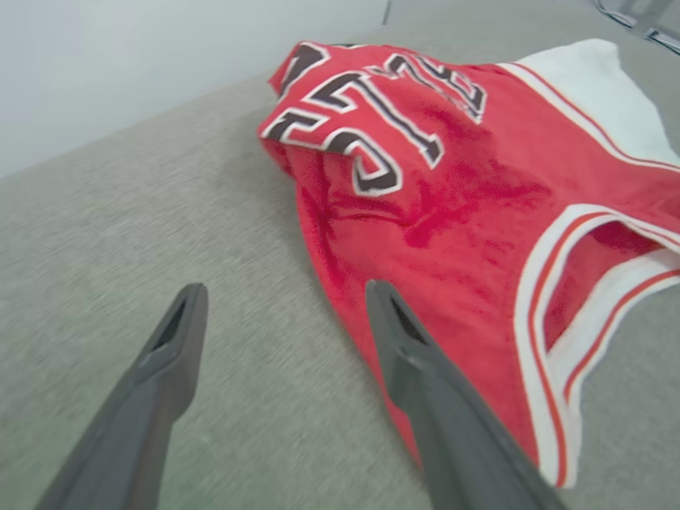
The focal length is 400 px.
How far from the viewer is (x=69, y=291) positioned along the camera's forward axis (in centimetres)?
18.6

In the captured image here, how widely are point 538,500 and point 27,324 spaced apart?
0.209 metres

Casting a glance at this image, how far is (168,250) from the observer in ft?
0.676

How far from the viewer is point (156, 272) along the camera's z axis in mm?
197

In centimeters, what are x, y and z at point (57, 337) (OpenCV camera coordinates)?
(-13.1, 3.9, 17.1)

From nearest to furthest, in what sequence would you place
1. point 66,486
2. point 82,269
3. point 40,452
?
point 66,486 < point 40,452 < point 82,269

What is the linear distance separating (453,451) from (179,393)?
52 mm

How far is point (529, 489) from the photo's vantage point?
0.061 m

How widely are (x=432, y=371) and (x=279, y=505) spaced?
0.348 ft

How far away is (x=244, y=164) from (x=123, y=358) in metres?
0.130

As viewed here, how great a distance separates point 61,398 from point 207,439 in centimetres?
6.6

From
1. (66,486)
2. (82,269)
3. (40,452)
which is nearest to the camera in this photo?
(66,486)

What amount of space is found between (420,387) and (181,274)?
0.154 m

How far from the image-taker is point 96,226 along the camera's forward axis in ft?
0.687

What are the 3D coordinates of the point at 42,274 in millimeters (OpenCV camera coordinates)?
(-155, 11, 190)

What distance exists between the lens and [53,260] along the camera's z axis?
0.195 meters

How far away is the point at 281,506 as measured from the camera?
148mm

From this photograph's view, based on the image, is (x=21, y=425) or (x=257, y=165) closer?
(x=21, y=425)

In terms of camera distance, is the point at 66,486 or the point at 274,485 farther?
the point at 274,485

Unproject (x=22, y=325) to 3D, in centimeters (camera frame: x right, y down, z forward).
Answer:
(-15.1, 3.4, 17.2)

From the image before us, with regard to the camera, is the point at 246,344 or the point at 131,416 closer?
the point at 131,416

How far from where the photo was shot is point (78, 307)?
181 millimetres

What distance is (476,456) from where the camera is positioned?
6.6 centimetres
